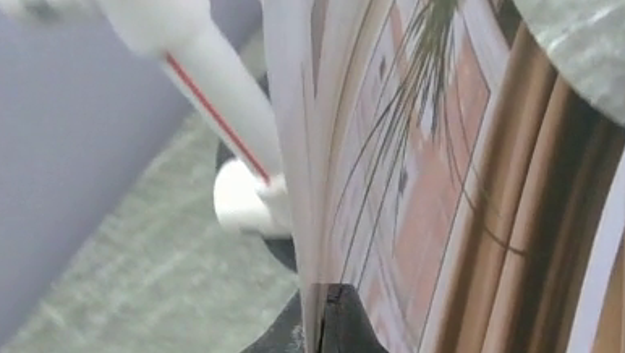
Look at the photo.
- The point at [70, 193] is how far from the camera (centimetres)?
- The point at [70, 193] is at a depth of 66.0 centimetres.
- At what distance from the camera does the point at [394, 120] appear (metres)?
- The z-distance from the camera to the point at [394, 120] is 0.177 metres.
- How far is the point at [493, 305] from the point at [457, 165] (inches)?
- A string stretched from the point at [493, 305] to the point at [457, 165] would measure 2.2 inches.
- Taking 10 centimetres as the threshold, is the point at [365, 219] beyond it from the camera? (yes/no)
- Yes
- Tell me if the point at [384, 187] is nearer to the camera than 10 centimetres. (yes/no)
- No
